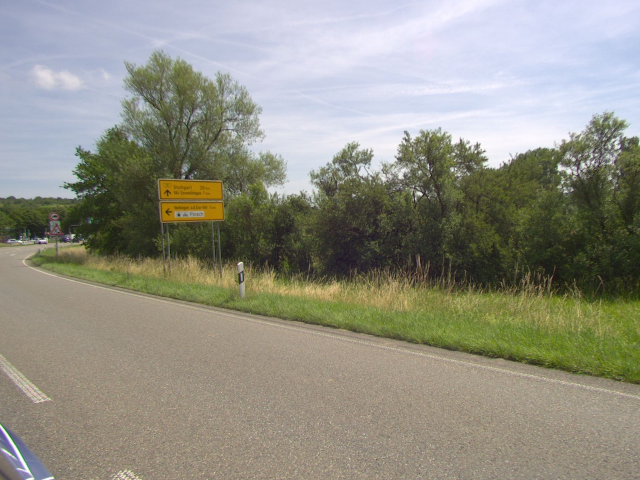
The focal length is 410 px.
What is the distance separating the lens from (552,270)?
1445 centimetres

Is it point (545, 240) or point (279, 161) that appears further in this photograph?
point (279, 161)

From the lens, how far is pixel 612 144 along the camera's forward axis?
14.9m

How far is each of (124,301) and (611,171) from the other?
15848mm

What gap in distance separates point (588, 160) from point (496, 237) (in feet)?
15.8

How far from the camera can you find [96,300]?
36.9 feet

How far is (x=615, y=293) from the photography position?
13617mm

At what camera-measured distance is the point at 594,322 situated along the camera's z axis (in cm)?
932

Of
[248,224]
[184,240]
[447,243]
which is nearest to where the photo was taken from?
[447,243]

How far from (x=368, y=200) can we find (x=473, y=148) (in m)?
6.27

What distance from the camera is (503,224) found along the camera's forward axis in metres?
16.1

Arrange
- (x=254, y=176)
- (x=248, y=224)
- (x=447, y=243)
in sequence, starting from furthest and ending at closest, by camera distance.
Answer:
(x=254, y=176) > (x=248, y=224) > (x=447, y=243)

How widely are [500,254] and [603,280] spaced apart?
3.56 m

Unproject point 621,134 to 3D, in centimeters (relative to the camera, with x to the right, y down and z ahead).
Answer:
(1125, -383, 1489)

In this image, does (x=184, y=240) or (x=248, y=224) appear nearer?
(x=248, y=224)

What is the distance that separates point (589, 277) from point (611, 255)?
993mm

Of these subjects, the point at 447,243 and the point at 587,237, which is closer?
the point at 587,237

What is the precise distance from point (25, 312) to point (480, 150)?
17548 millimetres

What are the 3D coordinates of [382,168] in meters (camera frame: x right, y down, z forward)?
(2.53, -2.81, 16.52)

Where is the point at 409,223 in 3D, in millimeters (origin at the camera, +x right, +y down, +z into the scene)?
(4129, -758, 18898)

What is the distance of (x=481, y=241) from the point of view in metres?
15.1

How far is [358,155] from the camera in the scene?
21.7 metres

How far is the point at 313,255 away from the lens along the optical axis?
68.2ft
